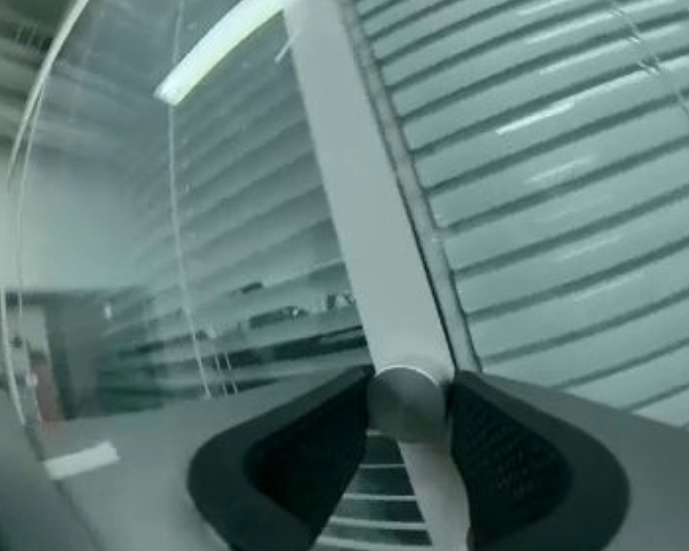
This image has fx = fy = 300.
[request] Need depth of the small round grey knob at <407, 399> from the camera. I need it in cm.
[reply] 10.8
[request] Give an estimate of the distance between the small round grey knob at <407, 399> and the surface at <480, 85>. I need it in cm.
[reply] 17.4
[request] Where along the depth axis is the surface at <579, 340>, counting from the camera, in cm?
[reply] 12.2
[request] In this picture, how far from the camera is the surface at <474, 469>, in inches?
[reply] 3.3
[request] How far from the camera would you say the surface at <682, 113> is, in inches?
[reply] 3.3
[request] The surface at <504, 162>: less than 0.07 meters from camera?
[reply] No
